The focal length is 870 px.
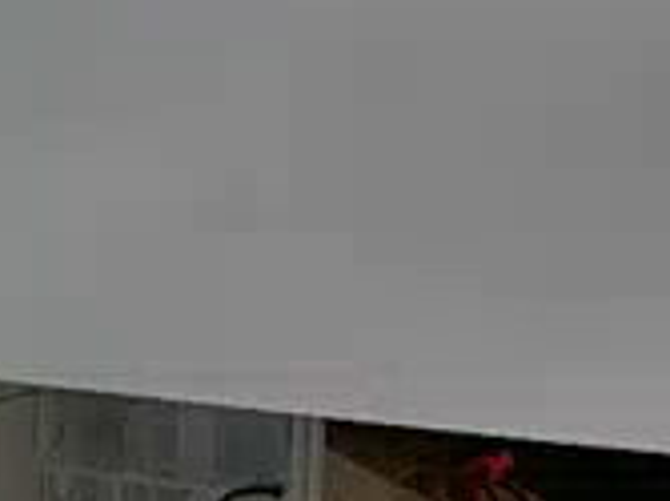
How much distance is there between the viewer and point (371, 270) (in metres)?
0.50

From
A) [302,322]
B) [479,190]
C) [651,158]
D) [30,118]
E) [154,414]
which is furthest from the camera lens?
[154,414]

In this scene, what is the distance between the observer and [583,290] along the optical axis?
1.473 ft

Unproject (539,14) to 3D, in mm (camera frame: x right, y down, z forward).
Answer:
(112, -130, 465)

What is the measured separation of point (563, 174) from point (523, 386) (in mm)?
117

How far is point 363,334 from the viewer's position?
1.627 feet

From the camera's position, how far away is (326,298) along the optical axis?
506 mm

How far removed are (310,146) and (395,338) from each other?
0.12m

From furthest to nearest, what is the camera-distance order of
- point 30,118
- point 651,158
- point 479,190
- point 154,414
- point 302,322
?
point 154,414 > point 30,118 > point 302,322 > point 479,190 > point 651,158

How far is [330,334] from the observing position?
0.50 m

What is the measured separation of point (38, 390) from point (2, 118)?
1.335ft

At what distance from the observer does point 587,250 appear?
1.473ft

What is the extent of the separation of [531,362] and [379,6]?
220 millimetres

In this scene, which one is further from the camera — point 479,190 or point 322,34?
point 322,34

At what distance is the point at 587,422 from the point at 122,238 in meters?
0.30

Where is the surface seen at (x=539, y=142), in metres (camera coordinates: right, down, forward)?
(0.111, -0.059, 0.461)

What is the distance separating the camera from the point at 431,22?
19.25 inches

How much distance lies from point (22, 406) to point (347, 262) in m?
0.53

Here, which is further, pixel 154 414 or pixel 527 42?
pixel 154 414

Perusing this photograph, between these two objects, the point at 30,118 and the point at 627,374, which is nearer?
the point at 627,374

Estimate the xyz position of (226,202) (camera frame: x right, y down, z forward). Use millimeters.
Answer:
(-61, -28, 533)

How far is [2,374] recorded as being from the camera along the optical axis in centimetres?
58.8

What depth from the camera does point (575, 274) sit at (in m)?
0.45
